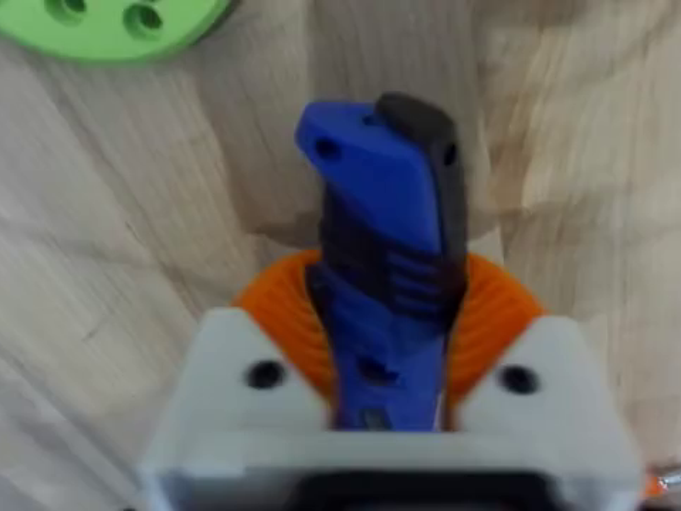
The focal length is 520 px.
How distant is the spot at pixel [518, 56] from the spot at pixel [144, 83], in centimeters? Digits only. 12.5
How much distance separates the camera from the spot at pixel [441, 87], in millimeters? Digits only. 176
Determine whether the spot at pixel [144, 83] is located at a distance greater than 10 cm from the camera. Yes
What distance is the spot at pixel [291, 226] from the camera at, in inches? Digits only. 8.2
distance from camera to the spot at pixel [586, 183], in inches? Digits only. 7.9
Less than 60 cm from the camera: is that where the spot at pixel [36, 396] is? Yes
